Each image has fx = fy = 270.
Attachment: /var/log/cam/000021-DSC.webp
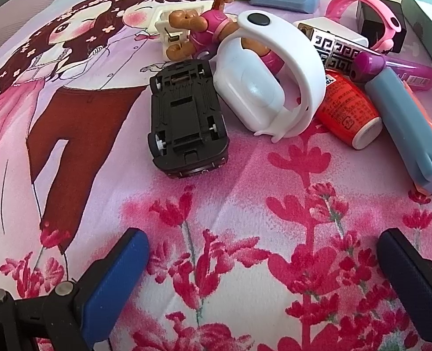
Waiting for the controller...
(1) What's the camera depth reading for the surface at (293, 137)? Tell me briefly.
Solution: Depth: 5.3 inches.
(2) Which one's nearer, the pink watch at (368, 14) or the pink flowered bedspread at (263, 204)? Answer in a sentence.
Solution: It's the pink flowered bedspread.
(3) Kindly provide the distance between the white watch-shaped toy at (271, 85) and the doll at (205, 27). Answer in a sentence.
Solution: The distance is about 2.3 inches.
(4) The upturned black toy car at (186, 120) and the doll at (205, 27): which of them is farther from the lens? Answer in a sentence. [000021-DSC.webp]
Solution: The doll, it's more distant.
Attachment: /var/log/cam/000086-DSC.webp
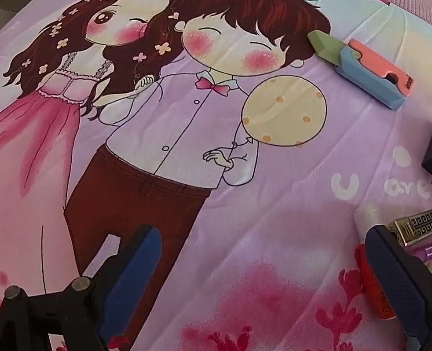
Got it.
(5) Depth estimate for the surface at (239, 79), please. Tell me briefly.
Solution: 7.8 inches, roughly.
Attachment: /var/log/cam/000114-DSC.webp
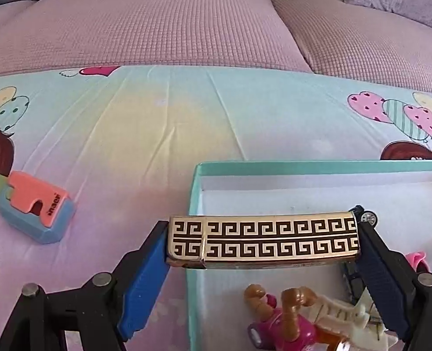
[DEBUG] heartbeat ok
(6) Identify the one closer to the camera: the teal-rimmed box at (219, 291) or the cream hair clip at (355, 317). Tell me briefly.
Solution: Going with the cream hair clip.
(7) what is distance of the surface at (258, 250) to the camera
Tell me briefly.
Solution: Around 4.0 inches.
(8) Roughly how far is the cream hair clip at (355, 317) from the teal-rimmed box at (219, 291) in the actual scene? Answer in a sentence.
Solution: They're about 3.2 inches apart.
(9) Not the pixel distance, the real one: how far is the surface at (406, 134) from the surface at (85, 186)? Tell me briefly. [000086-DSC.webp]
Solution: Looks like 9.6 inches.
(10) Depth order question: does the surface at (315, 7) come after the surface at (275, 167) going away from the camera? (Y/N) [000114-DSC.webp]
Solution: Y
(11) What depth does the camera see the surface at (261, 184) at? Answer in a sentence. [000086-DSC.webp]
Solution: It's 6.6 inches away.
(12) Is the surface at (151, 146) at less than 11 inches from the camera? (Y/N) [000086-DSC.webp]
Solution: Y
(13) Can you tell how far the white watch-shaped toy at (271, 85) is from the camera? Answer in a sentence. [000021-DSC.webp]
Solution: It's roughly 5.1 inches from the lens.
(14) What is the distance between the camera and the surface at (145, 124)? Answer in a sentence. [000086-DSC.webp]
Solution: It's about 7.2 inches away.
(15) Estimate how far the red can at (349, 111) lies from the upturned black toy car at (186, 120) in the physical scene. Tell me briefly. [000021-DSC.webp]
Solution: Roughly 3.1 inches.
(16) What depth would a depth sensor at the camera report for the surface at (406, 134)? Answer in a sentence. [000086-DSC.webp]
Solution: I'd say 7.0 inches.
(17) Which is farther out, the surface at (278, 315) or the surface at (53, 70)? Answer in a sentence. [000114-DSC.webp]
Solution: The surface at (53, 70) lies farther out.
